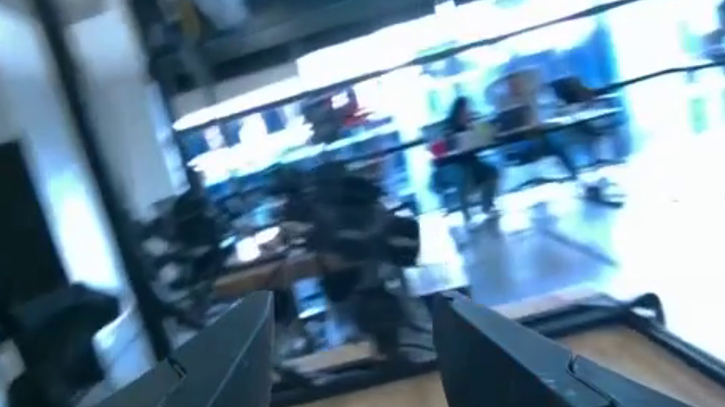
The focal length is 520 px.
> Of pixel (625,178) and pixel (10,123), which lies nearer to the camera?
pixel (10,123)
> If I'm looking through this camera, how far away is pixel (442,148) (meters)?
4.41 m
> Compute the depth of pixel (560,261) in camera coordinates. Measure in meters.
3.56 m
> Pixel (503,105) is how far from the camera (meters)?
4.48 m
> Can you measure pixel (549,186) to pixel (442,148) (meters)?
1.02 m
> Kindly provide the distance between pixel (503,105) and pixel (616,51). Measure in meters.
1.01 m
